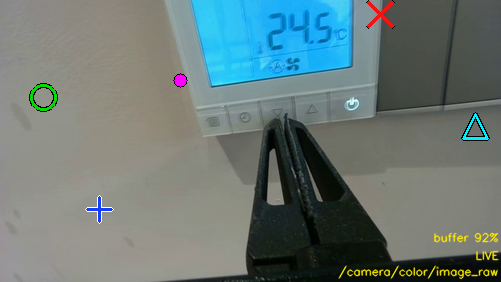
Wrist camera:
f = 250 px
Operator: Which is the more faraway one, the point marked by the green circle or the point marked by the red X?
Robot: the point marked by the green circle
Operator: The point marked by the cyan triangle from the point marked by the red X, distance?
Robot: 8.6 cm
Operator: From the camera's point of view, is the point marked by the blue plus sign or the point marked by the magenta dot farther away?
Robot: the point marked by the blue plus sign
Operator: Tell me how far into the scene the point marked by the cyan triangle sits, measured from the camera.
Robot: 13.1 cm
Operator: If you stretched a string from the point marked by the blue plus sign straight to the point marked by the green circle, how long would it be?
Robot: 8.3 cm
